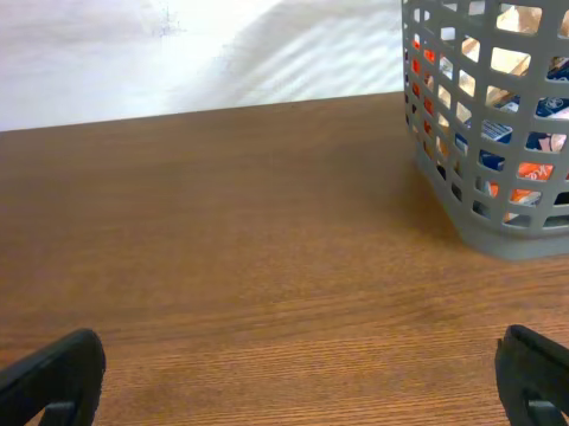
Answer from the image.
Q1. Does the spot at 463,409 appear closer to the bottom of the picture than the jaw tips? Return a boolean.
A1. True.

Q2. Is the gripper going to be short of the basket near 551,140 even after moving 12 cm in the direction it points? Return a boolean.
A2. True

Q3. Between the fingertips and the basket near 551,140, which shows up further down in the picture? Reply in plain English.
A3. In the picture, the fingertips appear further down.

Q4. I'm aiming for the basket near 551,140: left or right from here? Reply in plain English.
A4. The lateral correction needed for the basket near 551,140 is to the right.

